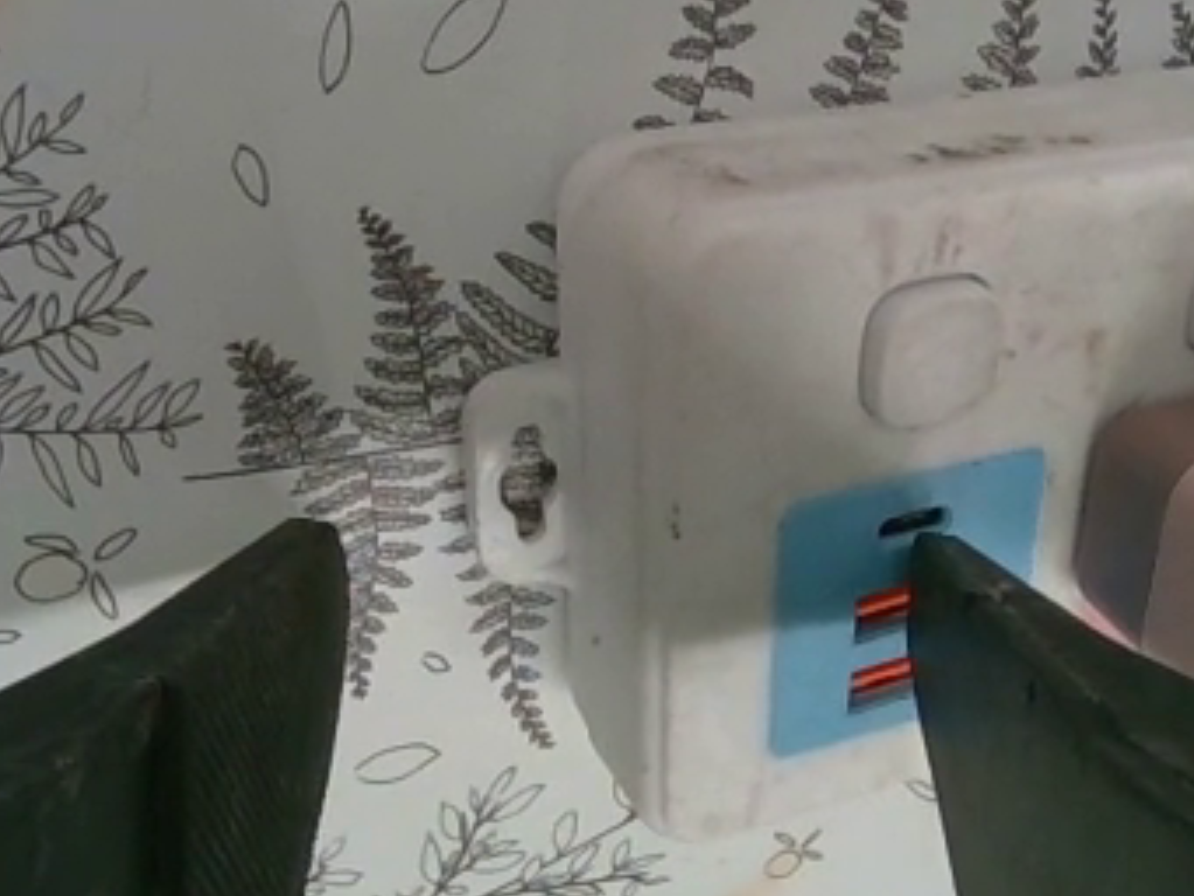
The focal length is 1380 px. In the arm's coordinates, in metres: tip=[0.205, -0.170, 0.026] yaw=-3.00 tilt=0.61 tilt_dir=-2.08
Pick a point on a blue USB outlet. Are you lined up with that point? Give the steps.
Blue USB outlet: pixel (845, 544)
Spot straight below the gripper: (621, 553)
Gap right in the image ≈ 0.021 m
Gap up in the image ≈ 0.002 m
Image right, in the arm's axes = (cos(yaw), sin(yaw)) = (cos(-3.00), sin(-3.00)) = (-0.990, -0.141)
Image up, in the arm's axes = (-sin(yaw), cos(yaw)) = (0.141, -0.990)
Move = gap right × image right + gap up × image up = 0.021 × (-0.990, -0.141) + 0.002 × (0.141, -0.990) = (-0.021, -0.005) m
Goal = tip + move = (0.205, -0.170) + (-0.021, -0.005) = (0.184, -0.175) m
Length of the move = √((-0.021)² + (-0.005)²) = 0.022 m
Lined up (within 0.02 m)? 0.022 ≥ 0.02, so no
